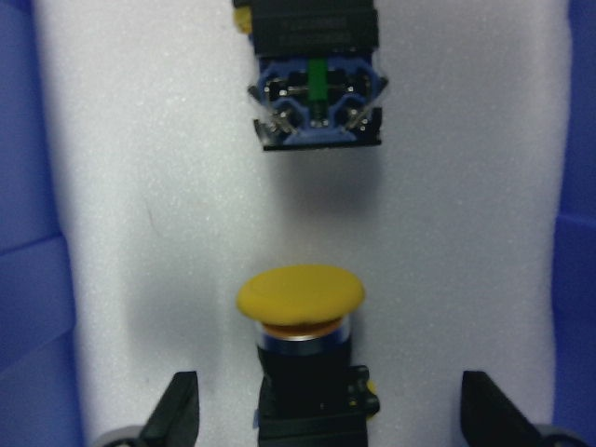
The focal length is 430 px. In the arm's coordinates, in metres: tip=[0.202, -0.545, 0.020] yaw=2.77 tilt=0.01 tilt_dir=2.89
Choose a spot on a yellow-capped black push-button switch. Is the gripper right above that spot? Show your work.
Yellow-capped black push-button switch: pixel (300, 296)
Where the gripper would land: (333, 380)
Error right in the image ≈ -0.012 m
Error up in the image ≈ 0.040 m
Image right, in the arm's axes = (cos(yaw), sin(yaw)) = (cos(2.77), sin(2.77)) = (-0.932, 0.363)
Image up, in the arm's axes = (-sin(yaw), cos(yaw)) = (-0.363, -0.932)
Move = error right × image right + error up × image up = -0.012 × (-0.932, 0.363) + 0.040 × (-0.363, -0.932) = (-0.003, -0.042) m
Target = tip + move = (0.202, -0.545) + (-0.003, -0.042) = (0.199, -0.587) m
Length of the move = √((-0.003)² + (-0.042)²) = 0.042 m
Lined up (within 0.02 m)? 0.042 ≥ 0.02, so no
